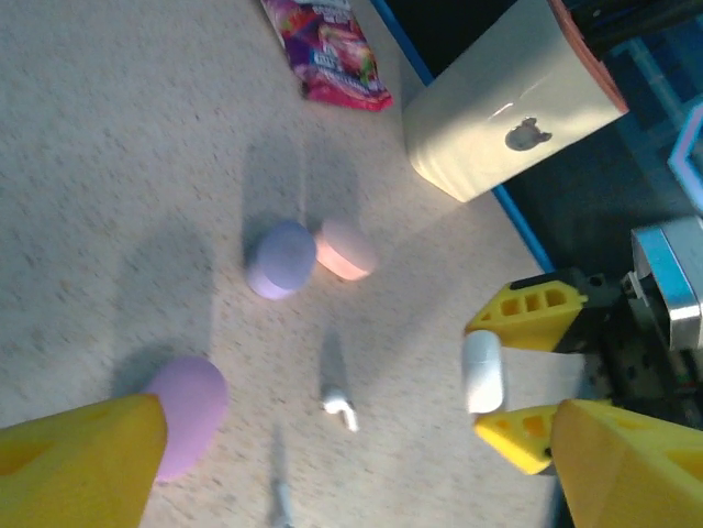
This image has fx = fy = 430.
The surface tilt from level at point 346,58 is 13°.
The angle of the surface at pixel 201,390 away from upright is 86°.
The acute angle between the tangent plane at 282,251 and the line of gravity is 88°.
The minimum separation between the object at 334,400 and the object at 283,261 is 6.7 cm.
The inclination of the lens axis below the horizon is 41°.
